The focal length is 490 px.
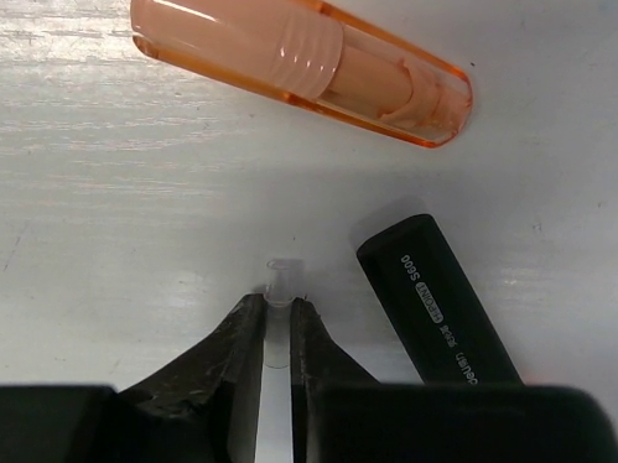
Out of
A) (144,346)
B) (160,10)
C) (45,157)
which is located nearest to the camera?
(160,10)

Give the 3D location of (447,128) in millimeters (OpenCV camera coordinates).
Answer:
(35, -26, 126)

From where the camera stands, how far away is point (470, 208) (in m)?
0.142

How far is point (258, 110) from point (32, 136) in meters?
0.062

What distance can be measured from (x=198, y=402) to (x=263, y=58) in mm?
81

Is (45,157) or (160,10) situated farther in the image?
(45,157)

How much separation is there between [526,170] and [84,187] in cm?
12.4

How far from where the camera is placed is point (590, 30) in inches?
5.03

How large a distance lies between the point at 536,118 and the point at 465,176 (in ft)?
0.078

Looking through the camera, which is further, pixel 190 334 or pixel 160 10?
pixel 190 334

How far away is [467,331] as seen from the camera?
0.140 meters

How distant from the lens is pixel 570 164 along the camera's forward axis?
13.9 cm

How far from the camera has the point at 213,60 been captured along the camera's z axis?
11.5 centimetres

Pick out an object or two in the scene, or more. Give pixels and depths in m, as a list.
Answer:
- peach cap [296, 57]: 0.115 m

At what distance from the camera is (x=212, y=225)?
0.460ft

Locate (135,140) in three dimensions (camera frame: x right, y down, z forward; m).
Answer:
(-0.047, -0.025, 0.132)

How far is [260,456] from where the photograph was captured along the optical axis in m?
0.114

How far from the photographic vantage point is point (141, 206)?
138 millimetres
